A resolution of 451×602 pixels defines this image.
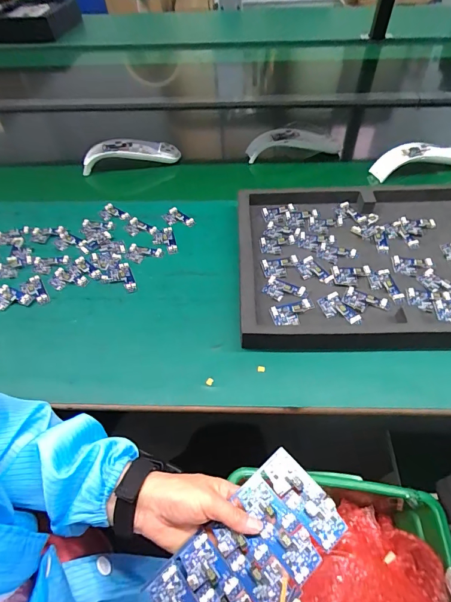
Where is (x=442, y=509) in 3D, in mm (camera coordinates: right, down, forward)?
(300, 288, 487)

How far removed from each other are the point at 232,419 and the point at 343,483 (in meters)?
0.238

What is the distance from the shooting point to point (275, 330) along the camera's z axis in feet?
1.414

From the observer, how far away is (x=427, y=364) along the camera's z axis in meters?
0.439

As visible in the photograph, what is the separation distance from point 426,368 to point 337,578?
0.270m

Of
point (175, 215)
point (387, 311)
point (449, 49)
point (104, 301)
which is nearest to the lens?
point (387, 311)

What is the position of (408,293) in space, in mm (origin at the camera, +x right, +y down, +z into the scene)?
(251, -10, 482)

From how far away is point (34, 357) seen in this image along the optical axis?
0.467 metres

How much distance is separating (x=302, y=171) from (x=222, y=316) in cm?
44.0

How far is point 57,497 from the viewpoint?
336 mm

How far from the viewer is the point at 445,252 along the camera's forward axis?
52.8 cm

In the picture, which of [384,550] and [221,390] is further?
[384,550]

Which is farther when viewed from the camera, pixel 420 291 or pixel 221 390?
pixel 420 291

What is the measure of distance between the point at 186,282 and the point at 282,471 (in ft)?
0.945

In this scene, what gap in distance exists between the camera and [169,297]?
0.520 meters

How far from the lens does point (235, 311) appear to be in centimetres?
49.3

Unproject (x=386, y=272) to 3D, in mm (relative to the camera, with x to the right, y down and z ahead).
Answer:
(231, -41, 505)

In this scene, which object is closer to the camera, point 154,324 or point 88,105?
point 154,324

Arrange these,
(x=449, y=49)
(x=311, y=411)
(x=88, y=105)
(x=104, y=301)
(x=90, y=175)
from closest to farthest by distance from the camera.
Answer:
1. (x=311, y=411)
2. (x=104, y=301)
3. (x=90, y=175)
4. (x=88, y=105)
5. (x=449, y=49)

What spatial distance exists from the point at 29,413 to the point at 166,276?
0.256 m

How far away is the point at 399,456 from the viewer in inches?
24.26

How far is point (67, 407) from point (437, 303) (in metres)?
0.490

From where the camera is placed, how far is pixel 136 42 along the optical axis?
1.179m
